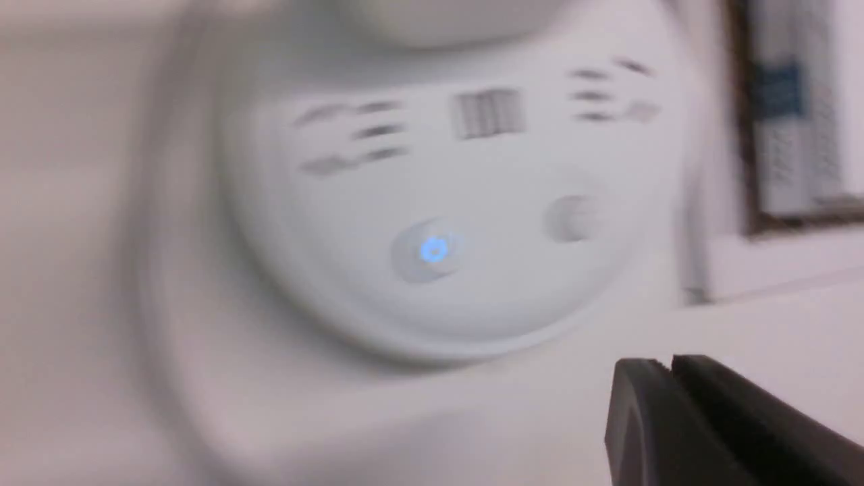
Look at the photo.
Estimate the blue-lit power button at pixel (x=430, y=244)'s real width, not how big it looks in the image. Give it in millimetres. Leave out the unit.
22
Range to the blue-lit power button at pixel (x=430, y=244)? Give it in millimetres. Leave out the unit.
174
